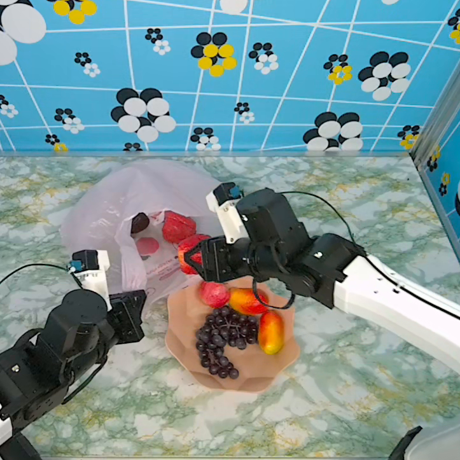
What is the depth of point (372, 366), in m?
0.881
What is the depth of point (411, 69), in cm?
108.0
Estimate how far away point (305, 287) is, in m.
0.567
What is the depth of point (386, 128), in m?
1.205
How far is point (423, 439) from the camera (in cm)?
62.8
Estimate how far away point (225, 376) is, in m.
0.833
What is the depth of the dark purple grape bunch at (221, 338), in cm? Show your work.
Actual size ≈ 9.3 cm
Edge pixels: (200, 328), (242, 349)
Apparent size = √((242 - 200)² + (349 - 328)²) = 47 px
Focal length ≈ 470 px
Distance = focal length × actual size / apparent size = 470 × 9.3 / 47 = 93.0 cm
